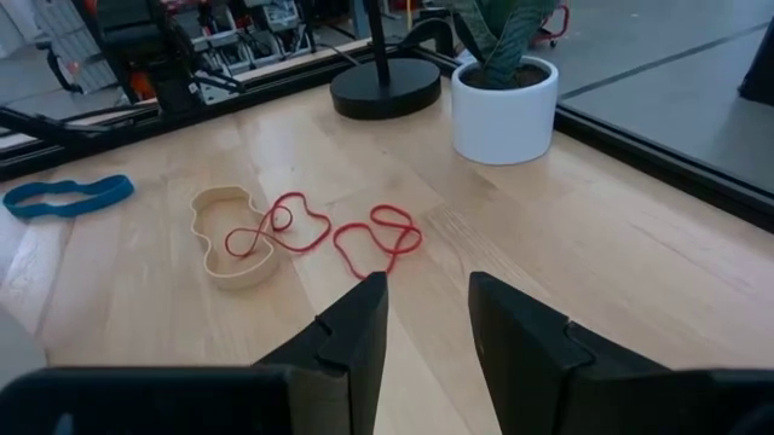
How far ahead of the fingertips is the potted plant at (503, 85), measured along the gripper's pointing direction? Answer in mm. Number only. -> 290
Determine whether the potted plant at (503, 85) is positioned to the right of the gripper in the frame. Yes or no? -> Yes
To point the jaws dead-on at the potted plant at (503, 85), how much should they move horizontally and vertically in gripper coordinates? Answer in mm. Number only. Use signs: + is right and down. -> (96, -46)
